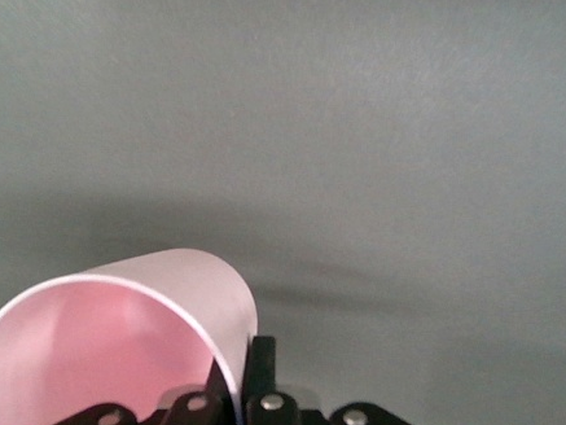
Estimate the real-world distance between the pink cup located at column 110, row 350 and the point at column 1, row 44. 172 mm
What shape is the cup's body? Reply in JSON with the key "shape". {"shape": "cylindrical"}
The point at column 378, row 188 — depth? About 267 mm.
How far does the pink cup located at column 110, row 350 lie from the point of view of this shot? Approximately 201 mm.
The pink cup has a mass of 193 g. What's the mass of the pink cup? The pink cup has a mass of 193 g.
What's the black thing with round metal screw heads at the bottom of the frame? It's the robot's or hand-held tool's gripper.
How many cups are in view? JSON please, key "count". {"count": 1}
